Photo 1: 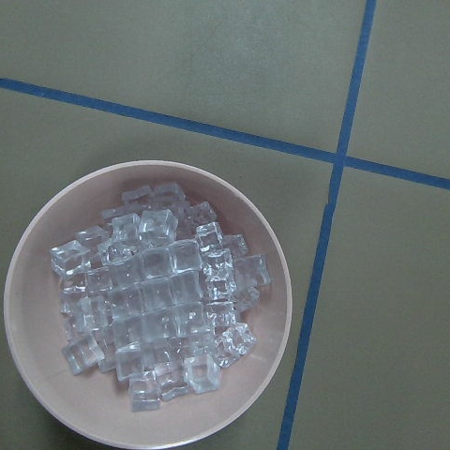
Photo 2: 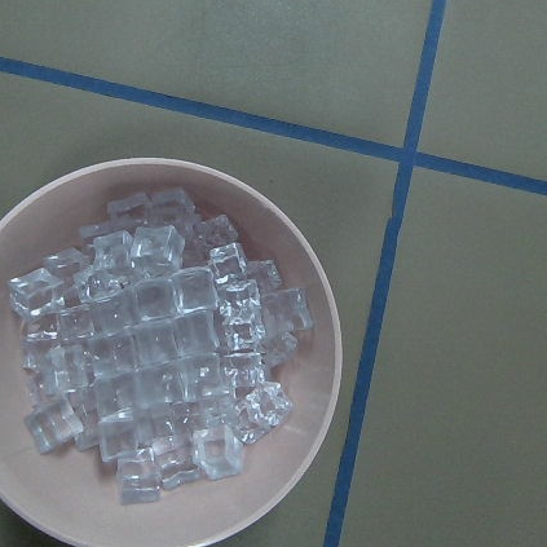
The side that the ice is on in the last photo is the left.
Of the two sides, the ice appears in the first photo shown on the left.
